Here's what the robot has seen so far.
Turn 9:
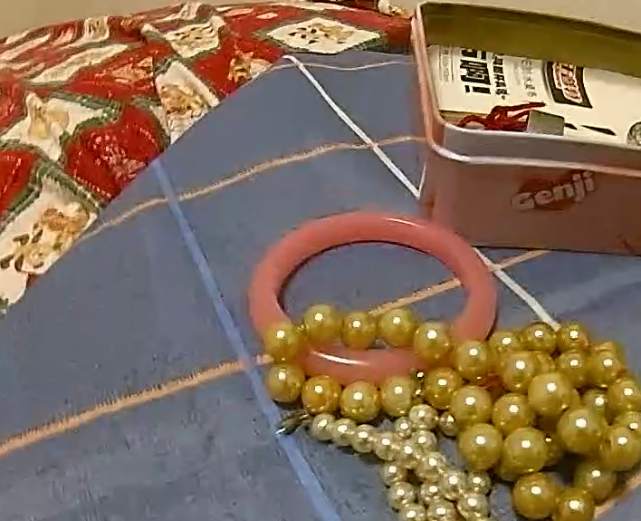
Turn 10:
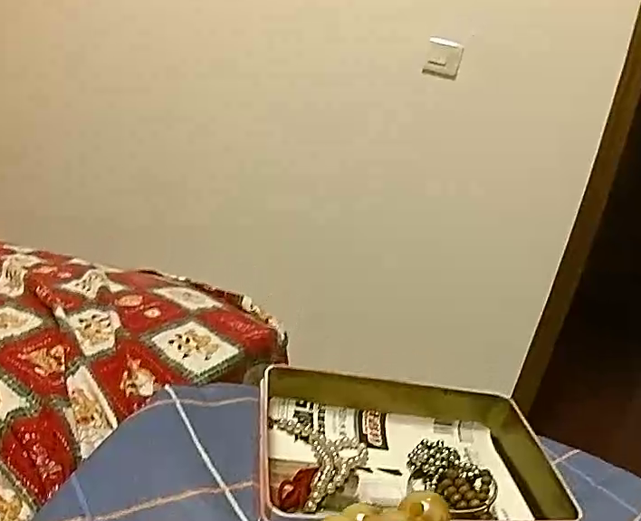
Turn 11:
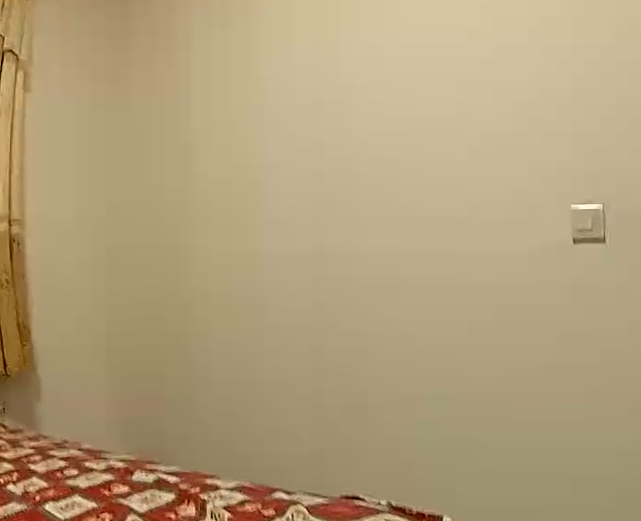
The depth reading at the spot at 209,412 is 201.7 centimeters.
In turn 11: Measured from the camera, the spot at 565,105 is 134.5 centimeters away.
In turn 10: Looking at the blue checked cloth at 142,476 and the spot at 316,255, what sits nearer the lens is the blue checked cloth at 142,476.
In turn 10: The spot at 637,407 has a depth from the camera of 214.9 centimeters.
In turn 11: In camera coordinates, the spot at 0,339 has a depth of 188.4 centimeters.
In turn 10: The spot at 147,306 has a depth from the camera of 58.7 centimeters.
